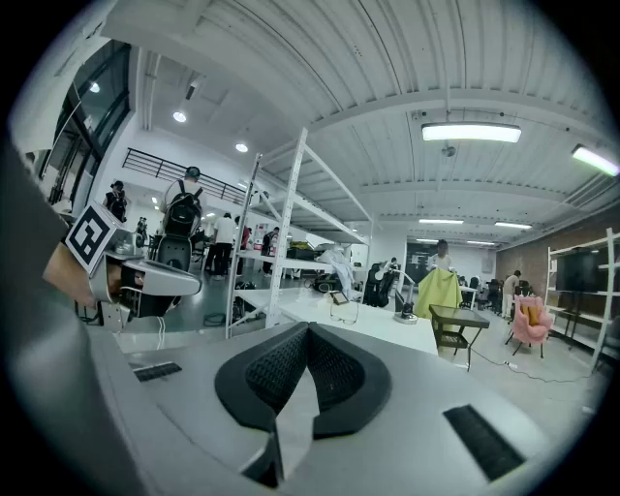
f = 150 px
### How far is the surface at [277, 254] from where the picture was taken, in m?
0.832 m.

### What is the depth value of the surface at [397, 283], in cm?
504.2 cm.

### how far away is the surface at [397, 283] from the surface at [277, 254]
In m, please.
5.670 m.

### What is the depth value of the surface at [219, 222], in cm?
288.3 cm.

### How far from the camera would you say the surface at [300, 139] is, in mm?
891 mm.

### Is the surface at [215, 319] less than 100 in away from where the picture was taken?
Yes.

